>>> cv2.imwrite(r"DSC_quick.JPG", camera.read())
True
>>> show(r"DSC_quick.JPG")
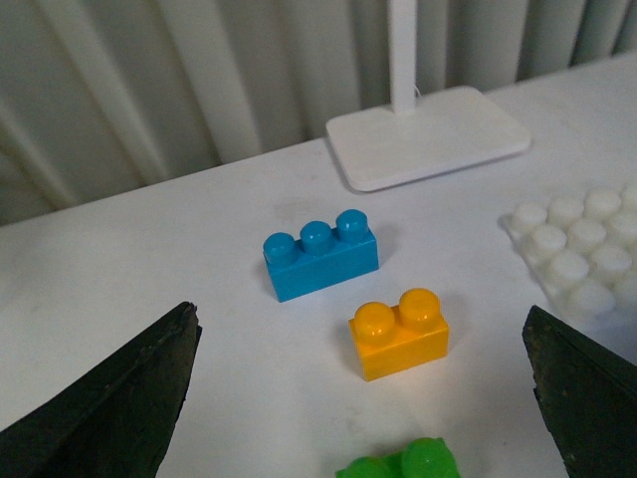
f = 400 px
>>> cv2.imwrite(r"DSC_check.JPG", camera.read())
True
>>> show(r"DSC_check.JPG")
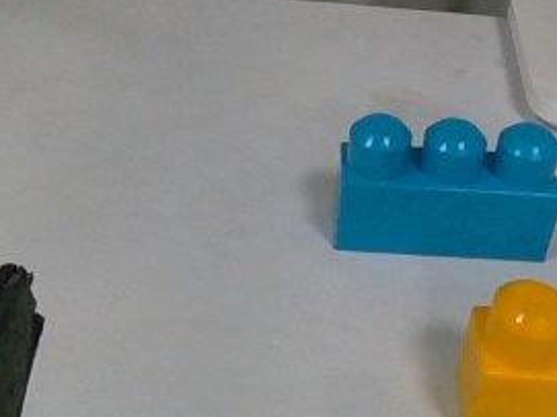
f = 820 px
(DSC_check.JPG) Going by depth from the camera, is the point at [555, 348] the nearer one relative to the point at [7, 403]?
no
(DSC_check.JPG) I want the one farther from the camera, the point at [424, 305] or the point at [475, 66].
the point at [475, 66]
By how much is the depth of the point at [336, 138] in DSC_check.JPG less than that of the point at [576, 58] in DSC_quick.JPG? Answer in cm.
16.3 centimetres
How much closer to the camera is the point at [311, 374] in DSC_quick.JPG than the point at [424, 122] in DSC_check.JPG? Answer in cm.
16.2 centimetres
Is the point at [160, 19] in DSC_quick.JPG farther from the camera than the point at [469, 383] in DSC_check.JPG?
yes
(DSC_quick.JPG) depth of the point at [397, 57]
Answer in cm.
47.7 centimetres
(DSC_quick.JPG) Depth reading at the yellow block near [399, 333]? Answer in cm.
26.8 centimetres
